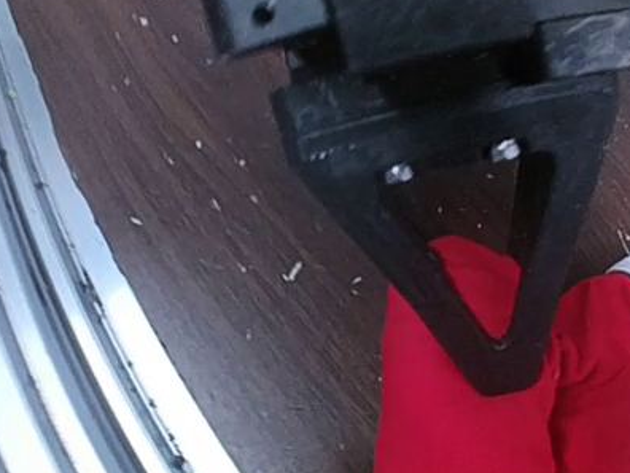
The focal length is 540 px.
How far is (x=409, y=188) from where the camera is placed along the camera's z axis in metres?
0.191

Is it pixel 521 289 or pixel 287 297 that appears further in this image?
pixel 287 297

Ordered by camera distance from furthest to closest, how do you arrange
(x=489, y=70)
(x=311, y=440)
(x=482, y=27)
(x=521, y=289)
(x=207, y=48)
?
1. (x=207, y=48)
2. (x=311, y=440)
3. (x=521, y=289)
4. (x=489, y=70)
5. (x=482, y=27)

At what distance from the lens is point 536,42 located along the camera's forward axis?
72 millimetres

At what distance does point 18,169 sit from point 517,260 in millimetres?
210

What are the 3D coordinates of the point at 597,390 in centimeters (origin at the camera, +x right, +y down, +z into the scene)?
(7.9, 4.3, 13.2)

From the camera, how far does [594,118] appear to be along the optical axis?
0.300ft

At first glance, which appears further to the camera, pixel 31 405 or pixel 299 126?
pixel 31 405

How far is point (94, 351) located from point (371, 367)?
101mm

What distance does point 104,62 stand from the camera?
23.2 cm

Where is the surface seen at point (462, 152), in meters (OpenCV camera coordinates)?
(0.028, -0.016, 0.099)

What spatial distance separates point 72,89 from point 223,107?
79 mm

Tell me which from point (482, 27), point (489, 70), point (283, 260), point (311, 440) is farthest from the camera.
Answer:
point (283, 260)

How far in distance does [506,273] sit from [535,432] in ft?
0.134

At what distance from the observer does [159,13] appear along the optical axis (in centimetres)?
23.9

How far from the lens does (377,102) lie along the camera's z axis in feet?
0.319

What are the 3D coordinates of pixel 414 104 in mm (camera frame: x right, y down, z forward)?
(18, -24, 96)

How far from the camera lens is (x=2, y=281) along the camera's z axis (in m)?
0.197

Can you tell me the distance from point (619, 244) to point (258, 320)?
0.132m

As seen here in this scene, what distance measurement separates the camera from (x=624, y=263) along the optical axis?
14.9 cm

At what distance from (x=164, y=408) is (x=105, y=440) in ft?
0.085

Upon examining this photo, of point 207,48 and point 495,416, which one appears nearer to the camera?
point 495,416

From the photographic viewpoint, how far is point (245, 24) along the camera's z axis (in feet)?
0.239
